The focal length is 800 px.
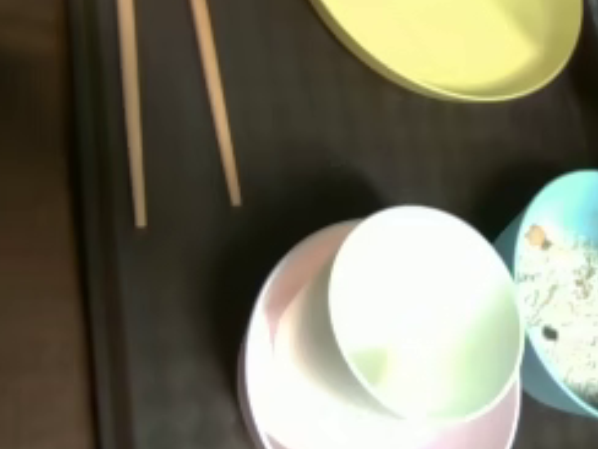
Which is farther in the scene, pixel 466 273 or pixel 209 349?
pixel 209 349

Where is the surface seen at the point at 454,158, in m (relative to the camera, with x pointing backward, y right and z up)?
(-0.409, 0.081, 0.034)

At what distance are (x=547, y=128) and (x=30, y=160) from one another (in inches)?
10.82

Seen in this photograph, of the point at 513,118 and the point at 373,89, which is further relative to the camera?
the point at 513,118

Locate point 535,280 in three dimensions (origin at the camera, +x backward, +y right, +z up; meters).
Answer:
(-0.389, 0.116, -0.027)

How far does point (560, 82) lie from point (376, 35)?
12.0 cm

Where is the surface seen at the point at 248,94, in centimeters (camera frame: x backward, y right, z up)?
(-37.2, -2.3, 6.1)

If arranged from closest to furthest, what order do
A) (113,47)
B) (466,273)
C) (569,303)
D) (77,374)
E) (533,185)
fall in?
(466,273), (77,374), (113,47), (569,303), (533,185)

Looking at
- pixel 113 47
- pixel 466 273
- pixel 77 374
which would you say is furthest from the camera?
pixel 113 47

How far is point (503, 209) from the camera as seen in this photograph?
16.22 inches

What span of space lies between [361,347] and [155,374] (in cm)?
9.8

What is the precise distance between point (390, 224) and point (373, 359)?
0.048 metres

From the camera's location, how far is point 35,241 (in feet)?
1.048

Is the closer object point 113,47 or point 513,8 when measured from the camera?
point 113,47

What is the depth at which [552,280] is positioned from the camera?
0.394 m

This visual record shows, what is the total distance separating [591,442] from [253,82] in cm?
24.3

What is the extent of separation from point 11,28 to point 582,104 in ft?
1.020

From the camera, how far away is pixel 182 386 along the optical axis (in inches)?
12.72

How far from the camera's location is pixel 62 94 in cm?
34.1

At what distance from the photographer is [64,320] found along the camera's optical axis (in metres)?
0.315

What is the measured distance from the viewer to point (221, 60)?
1.219ft

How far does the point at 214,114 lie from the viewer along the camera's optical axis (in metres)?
0.362

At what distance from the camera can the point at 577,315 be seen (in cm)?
39.2
